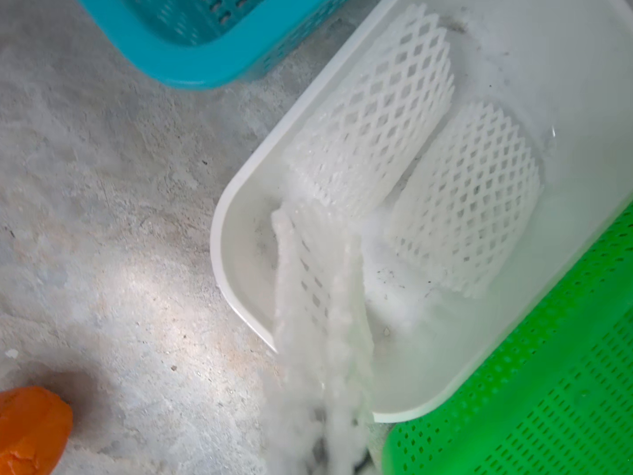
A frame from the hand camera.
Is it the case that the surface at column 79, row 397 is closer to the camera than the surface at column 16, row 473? no
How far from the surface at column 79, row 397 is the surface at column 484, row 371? 28.9 centimetres
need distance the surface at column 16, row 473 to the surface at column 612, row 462 43.9 centimetres
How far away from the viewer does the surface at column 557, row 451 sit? 23.5 centimetres
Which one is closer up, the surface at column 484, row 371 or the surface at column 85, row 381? the surface at column 484, row 371
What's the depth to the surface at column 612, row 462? 23.7 centimetres
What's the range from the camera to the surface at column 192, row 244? 22.4 centimetres
